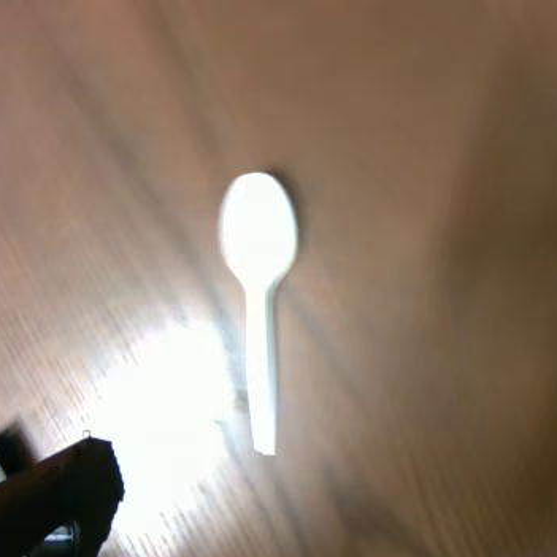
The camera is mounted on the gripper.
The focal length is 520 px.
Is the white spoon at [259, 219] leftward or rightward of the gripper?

Left!

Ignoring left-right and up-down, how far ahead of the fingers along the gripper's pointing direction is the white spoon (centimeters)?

Approx. 22.2 centimetres.

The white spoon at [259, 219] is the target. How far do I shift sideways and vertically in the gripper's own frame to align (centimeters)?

5.6 centimetres to the left, 2.7 centimetres down.

